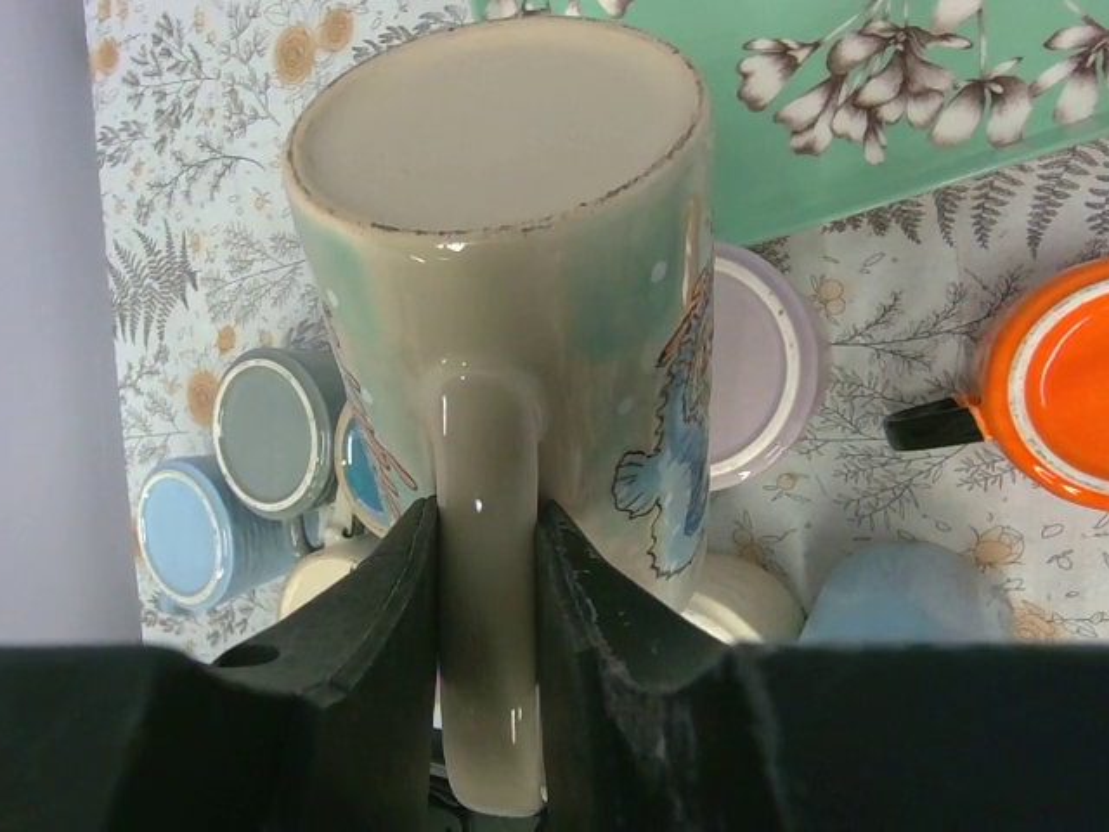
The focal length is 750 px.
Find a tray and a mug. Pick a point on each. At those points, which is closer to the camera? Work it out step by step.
Tray: pixel (886, 96), depth ~ 32.5 cm
Mug: pixel (1094, 397), depth ~ 23.6 cm
Depths: 23.6 < 32.5
Closer to the camera: mug
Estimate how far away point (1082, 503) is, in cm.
24.0
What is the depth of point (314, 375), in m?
0.423
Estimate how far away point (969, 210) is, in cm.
31.6
